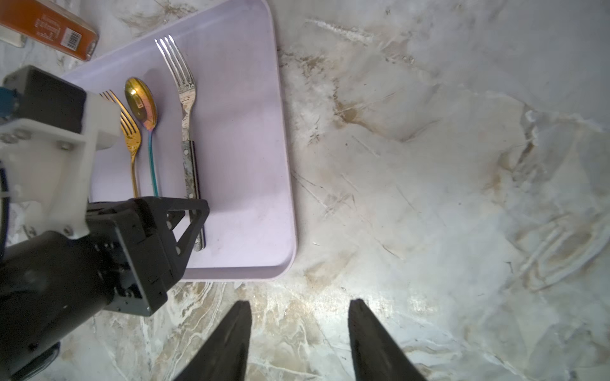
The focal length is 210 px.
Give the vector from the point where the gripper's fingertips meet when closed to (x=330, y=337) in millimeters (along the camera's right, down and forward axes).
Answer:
(28, 81, 108)

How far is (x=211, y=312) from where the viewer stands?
9.61 inches

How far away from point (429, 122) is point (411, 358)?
187 millimetres

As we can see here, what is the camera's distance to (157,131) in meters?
0.262

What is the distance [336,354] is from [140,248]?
187mm

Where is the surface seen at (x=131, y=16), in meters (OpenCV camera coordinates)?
(-0.220, -0.208, 0.276)

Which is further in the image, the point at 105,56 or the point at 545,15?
the point at 105,56

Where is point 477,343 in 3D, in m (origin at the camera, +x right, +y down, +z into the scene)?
(0.139, 0.113, 0.168)

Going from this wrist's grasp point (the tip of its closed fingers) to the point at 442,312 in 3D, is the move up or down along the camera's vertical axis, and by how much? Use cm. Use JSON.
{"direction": "down", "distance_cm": 4.3}

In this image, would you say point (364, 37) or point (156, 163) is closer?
point (364, 37)

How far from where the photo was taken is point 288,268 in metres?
0.201

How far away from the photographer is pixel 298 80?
0.209 metres

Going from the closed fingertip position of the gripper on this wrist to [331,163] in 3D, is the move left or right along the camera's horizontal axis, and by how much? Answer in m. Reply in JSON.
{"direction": "right", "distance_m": 0.028}

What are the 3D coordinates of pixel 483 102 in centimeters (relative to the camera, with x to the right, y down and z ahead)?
(14.2, -6.3, 16.5)

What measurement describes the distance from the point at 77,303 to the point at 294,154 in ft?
0.571

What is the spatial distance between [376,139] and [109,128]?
19.9 centimetres

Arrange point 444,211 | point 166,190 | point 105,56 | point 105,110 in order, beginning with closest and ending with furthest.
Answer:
point 105,110, point 444,211, point 166,190, point 105,56

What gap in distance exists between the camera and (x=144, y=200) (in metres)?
0.145

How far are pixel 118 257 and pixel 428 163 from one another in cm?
22.9

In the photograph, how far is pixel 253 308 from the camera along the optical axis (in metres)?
0.228

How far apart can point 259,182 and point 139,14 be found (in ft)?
0.864

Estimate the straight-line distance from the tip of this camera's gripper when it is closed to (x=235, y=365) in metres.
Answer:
0.031

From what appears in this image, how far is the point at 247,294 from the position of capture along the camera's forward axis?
23.0 centimetres

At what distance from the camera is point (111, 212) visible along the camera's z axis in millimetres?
130

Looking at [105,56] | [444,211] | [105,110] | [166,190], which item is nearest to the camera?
[105,110]

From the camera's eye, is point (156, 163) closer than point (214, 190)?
No

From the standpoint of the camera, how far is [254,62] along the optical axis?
221 millimetres
